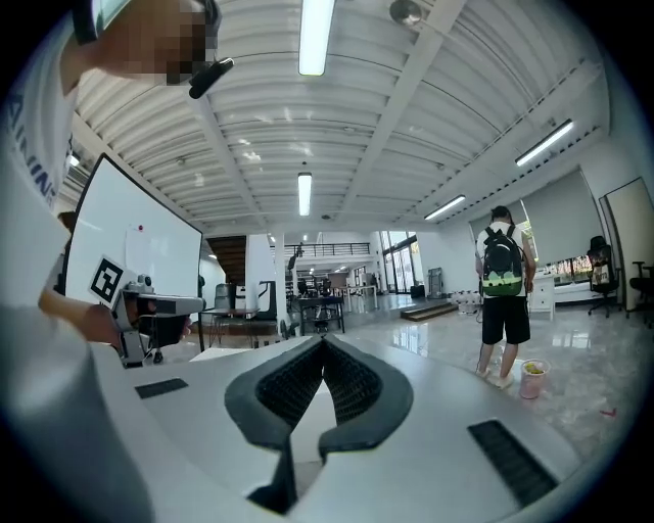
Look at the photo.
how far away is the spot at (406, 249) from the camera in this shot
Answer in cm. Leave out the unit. 540.0
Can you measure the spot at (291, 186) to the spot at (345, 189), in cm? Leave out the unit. 102.1
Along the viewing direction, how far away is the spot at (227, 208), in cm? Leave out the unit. 304.5
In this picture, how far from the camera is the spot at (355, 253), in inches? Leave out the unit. 222.7
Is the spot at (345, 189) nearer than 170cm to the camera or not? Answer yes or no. no
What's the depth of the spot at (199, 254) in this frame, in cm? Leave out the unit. 133.6
